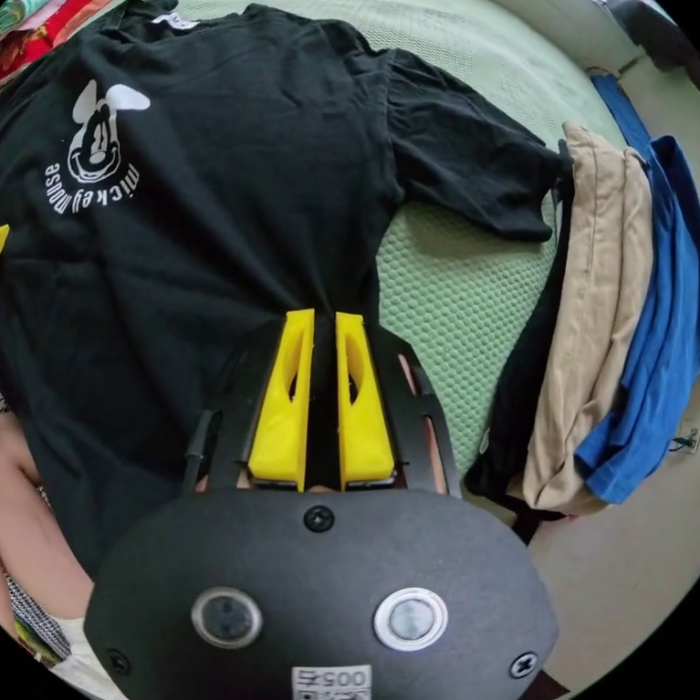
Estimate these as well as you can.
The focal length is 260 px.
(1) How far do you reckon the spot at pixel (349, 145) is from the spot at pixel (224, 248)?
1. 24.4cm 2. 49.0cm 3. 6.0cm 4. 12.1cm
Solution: 4. 12.1cm
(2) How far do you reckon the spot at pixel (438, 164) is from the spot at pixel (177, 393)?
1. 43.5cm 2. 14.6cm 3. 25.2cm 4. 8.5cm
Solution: 3. 25.2cm
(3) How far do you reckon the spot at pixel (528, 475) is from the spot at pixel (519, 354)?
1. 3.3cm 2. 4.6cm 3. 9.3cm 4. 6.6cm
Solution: 3. 9.3cm
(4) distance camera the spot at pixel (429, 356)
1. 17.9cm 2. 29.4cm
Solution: 1. 17.9cm
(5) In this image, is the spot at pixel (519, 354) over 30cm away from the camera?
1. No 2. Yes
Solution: 1. No
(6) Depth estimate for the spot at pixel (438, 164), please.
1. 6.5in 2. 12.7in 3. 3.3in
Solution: 1. 6.5in
